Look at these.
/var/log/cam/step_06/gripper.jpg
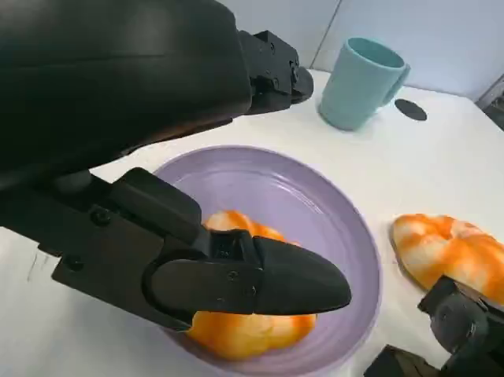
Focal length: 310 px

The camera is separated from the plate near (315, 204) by 302 mm.
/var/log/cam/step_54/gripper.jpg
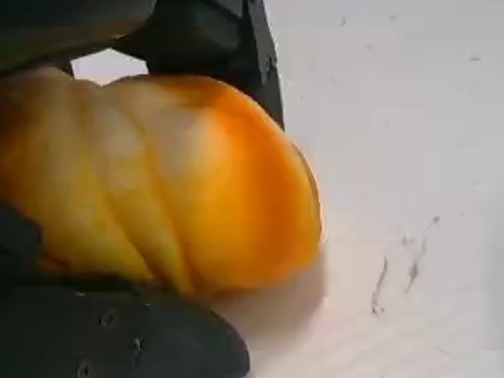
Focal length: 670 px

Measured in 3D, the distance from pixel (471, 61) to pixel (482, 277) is 123 mm.
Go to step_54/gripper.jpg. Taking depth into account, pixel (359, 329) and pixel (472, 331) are 23 mm apart.
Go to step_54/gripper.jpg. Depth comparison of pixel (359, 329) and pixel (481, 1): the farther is pixel (481, 1).
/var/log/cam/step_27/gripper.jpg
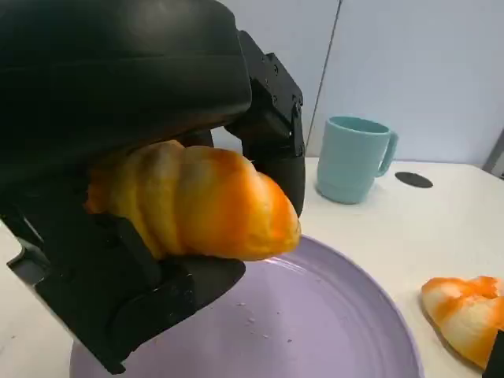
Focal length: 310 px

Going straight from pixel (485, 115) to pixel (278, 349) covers 561 mm.
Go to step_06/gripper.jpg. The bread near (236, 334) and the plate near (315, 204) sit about 155 mm from each other.
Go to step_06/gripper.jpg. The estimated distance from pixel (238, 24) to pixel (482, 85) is 480 mm.
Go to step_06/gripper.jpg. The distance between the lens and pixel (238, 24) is 428 mm.
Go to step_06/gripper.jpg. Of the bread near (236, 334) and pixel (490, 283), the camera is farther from pixel (490, 283).
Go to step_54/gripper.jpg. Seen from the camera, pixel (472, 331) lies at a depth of 146 mm.
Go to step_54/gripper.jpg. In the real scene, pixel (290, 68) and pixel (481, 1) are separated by 102 mm, point to point.
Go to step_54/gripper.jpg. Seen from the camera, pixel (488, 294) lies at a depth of 155 mm.
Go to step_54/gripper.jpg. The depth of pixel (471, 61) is 259 mm.
